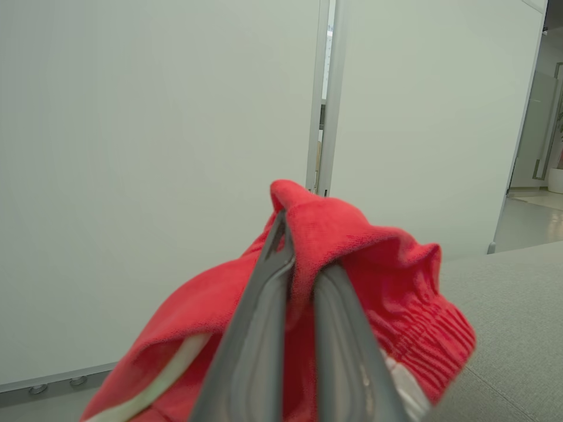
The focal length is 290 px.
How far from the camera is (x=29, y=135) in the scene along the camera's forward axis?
530 millimetres

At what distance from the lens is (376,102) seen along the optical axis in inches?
32.64

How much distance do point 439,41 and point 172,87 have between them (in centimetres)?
81.3

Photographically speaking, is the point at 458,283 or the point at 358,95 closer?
the point at 458,283

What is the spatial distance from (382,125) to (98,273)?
84.6cm

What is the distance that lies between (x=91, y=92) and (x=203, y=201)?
31.6 cm

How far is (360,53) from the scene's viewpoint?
0.769 meters

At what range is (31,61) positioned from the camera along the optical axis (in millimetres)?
501

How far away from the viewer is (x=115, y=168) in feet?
1.993

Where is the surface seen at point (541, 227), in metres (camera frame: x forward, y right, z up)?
(2.572, 2.458, -0.161)

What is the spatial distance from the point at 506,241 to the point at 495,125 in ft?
5.136

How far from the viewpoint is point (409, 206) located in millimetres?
990

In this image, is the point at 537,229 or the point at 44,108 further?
the point at 537,229

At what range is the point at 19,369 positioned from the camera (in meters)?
0.630

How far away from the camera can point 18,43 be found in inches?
19.12

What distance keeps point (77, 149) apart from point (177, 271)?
1.138 ft

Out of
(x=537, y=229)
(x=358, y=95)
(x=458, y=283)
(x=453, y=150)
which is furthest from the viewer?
(x=537, y=229)

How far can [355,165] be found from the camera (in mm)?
861

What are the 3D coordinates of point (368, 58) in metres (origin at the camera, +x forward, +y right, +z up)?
(0.781, 0.243, 0.429)

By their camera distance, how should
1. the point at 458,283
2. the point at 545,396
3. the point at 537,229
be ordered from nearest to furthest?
the point at 545,396, the point at 458,283, the point at 537,229

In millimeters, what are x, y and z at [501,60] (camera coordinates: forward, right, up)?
(975, 801, 547)

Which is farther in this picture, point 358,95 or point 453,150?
point 453,150

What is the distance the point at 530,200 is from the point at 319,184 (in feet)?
14.291
